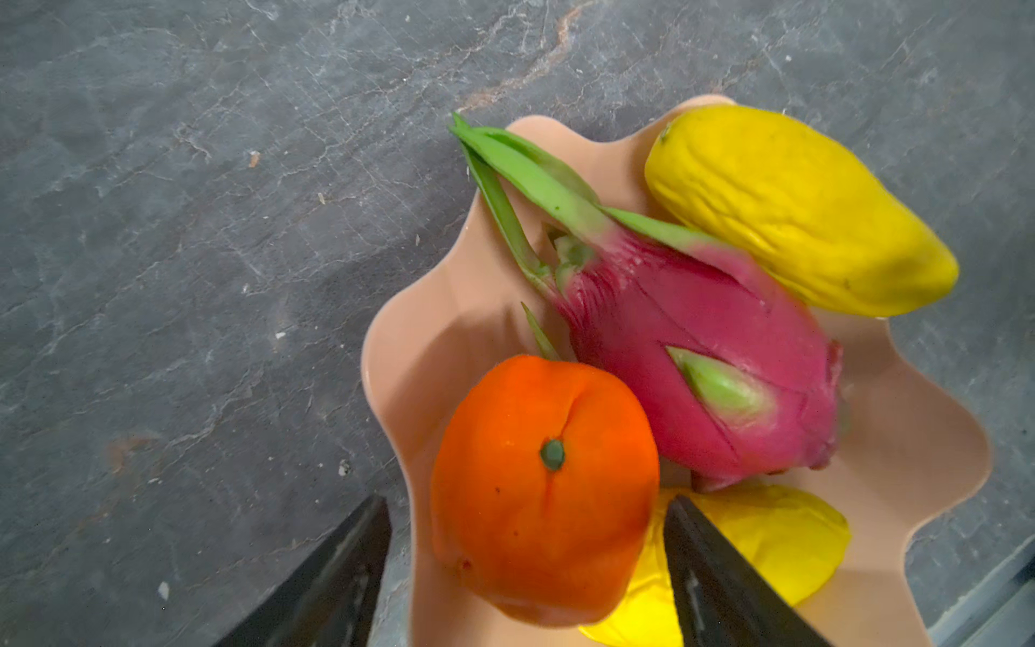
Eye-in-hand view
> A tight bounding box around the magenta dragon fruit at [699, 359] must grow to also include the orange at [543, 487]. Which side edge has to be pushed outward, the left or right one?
left
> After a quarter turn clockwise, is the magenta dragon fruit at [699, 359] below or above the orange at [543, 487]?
below
